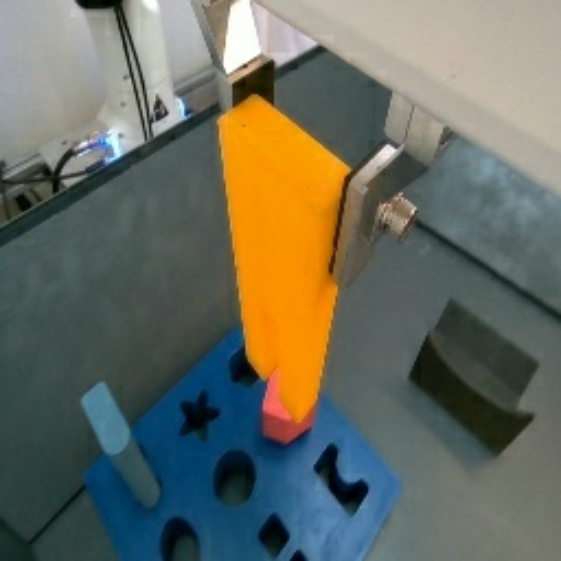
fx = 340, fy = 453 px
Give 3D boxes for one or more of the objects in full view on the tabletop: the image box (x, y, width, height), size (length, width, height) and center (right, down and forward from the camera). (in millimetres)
- dark grey curved block: [410, 300, 129, 154]; [118, 110, 65]; [250, 81, 437] mm

